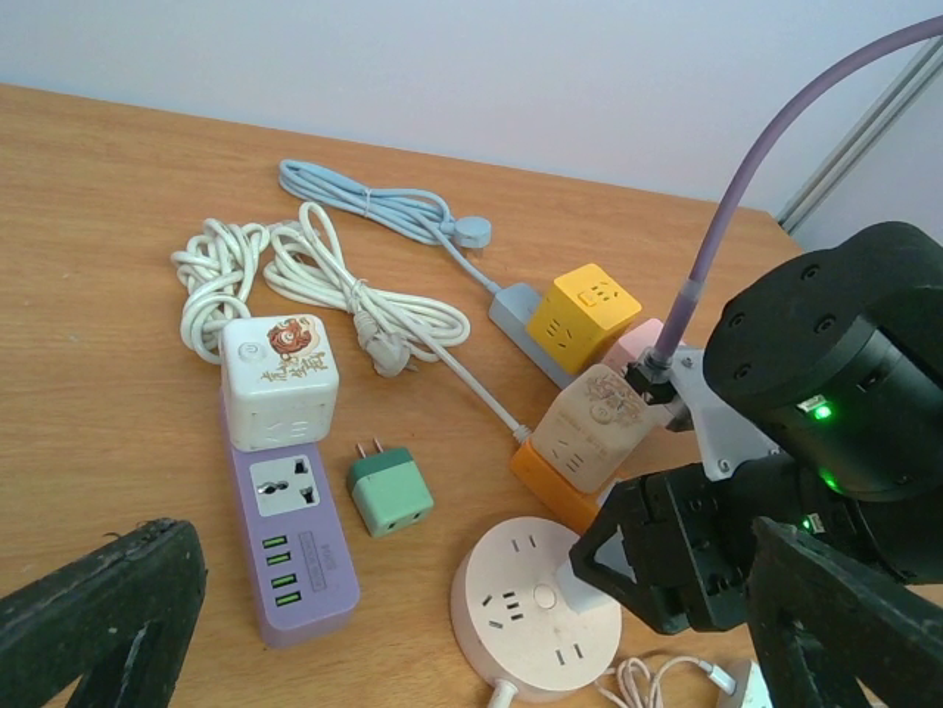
To bring the plug at 388,487 horizontally closer to the small white adapter at 594,424, is moving it rightward in the image the wrong way?
[A] no [B] yes
A

Which direction in the camera image, right or left, would you advise sending the gripper so it ends up farther from the small white adapter at 594,424?
[A] right [B] left
B

Should a hand pushing the plug at 388,487 toward the gripper rest on its left side, camera's view?
[A] yes [B] no
A

